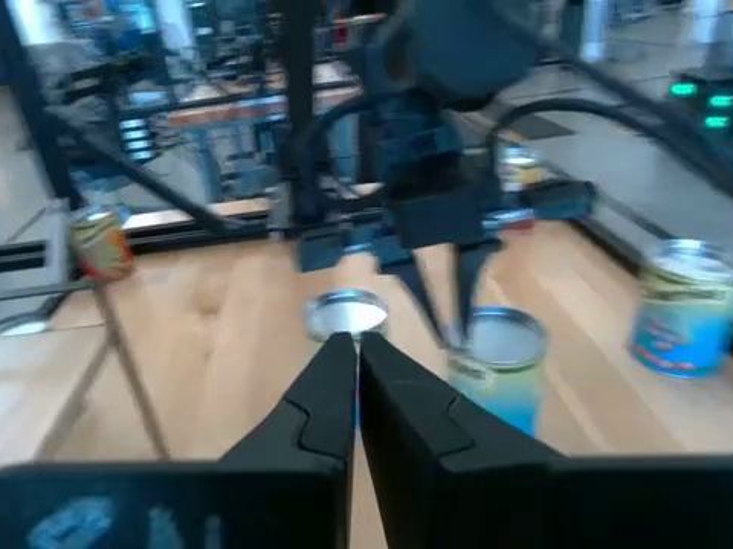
Prompt: sideways offset the can near x=692, y=279 vs gripper
I need it in metres.
Response: 0.281 meters right

Prompt: If we only count the gripper's forward direction, how far is the can near x=692, y=279 from the fingertips, in metres?
Response: 0.262 meters

